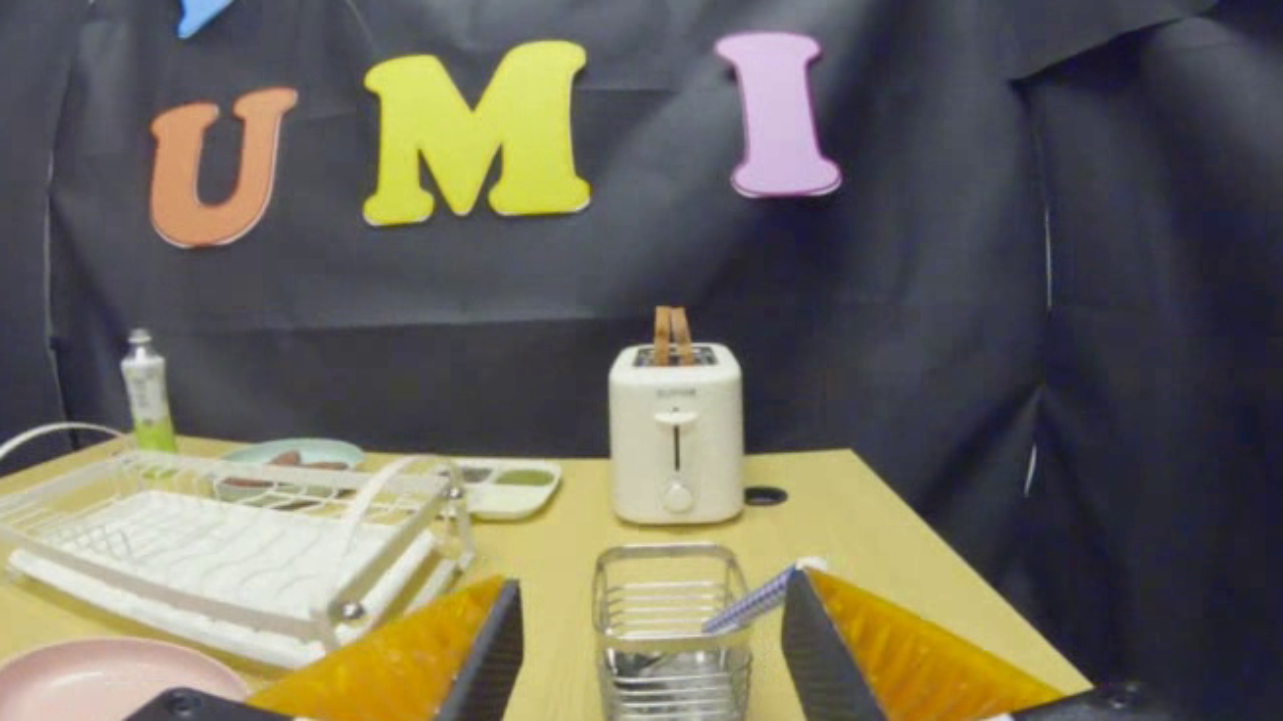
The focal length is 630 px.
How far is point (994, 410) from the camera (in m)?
0.864
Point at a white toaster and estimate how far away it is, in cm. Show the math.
Location: (678, 402)
Opposite edges: (610, 433), (741, 433)
Span in pixels = 741 − 610 = 131 px
True span ≈ 11.3 cm
Distance from the camera = focal length × true span / span in pixels = 630 × 11.3 / 131 = 54.3 cm
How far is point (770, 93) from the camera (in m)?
0.838
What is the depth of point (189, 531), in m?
0.422
